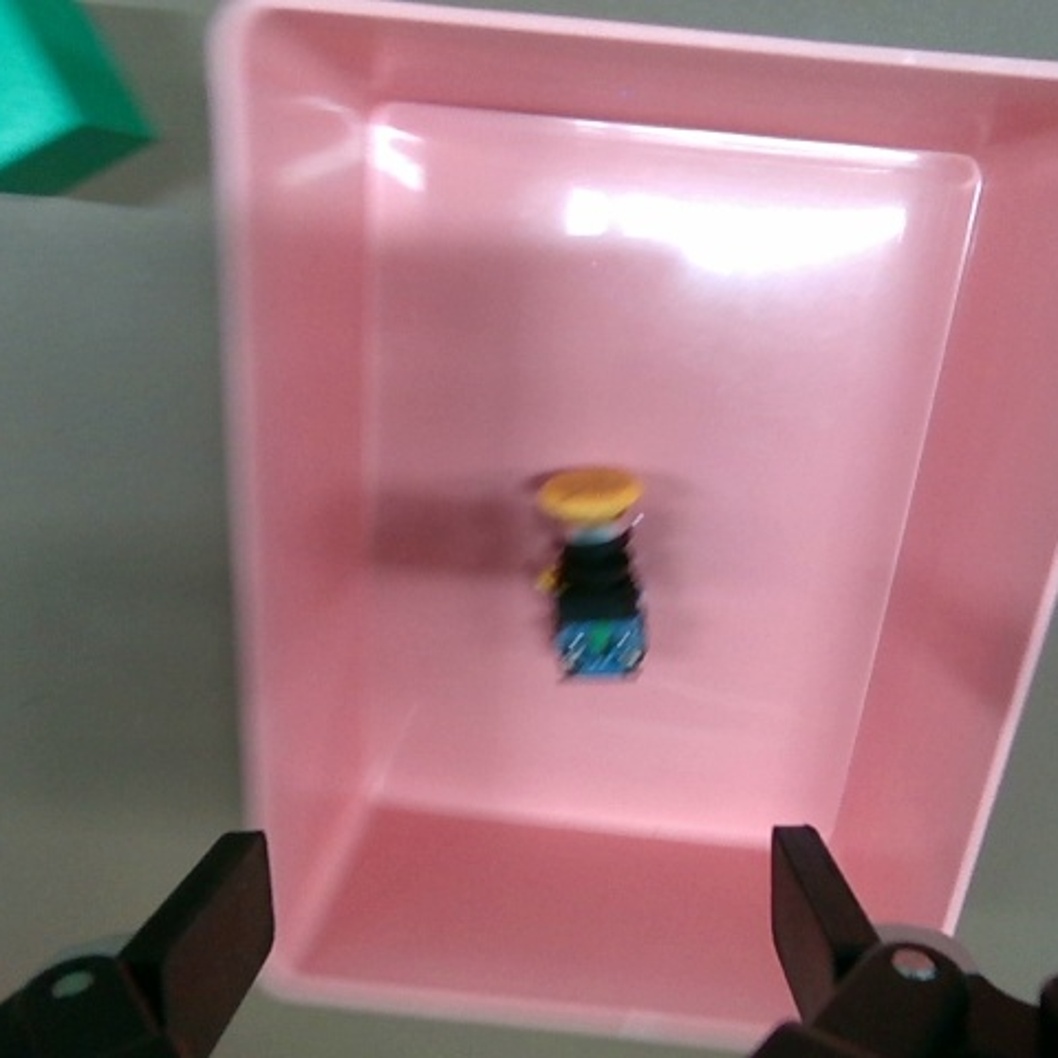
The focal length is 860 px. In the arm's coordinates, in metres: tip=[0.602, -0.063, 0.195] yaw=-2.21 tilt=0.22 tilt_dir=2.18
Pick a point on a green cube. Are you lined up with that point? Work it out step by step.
Green cube: at (7, 89)
Spot straight below the gripper: (575, 546)
Gap right in the picture ≈ -0.171 m
Gap up in the picture ≈ 0.157 m
Picture right, in the arm's axes = (cos(yaw), sin(yaw)) = (cos(-2.21), sin(-2.21)) = (-0.597, -0.803)
Picture up, in the arm's axes = (-sin(yaw), cos(yaw)) = (0.803, -0.597)
Move = gap right × picture right + gap up × picture up = -0.171 × (-0.597, -0.803) + 0.157 × (0.803, -0.597) = (0.228, 0.044) m
Target = tip + move = (0.602, -0.063) + (0.228, 0.044) = (0.830, -0.019) m
Distance to move = √(0.228² + 0.044²) = 0.232 m
Lined up (within 0.02 m)? 0.232 ≥ 0.02, so no
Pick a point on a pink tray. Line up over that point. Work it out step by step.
Pink tray: at (816, 285)
Spot straight below the gripper: (575, 546)
Gap right in the picture ≈ 0.088 m
Gap up in the picture ≈ 0.096 m
Picture right, in the arm's axes = (cos(yaw), sin(yaw)) = (cos(-2.21), sin(-2.21)) = (-0.597, -0.803)
Picture up, in the arm's axes = (-sin(yaw), cos(yaw)) = (0.803, -0.597)
Move = gap right × picture right + gap up × picture up = 0.088 × (-0.597, -0.803) + 0.096 × (0.803, -0.597) = (0.025, -0.128) m
Target = tip + move = (0.602, -0.063) + (0.025, -0.128) = (0.627, -0.191) m
Distance to move = √(0.025² + (-0.128)²) = 0.130 m
Lined up to begin with (within 0.02 m)? 0.130 ≥ 0.02, so no
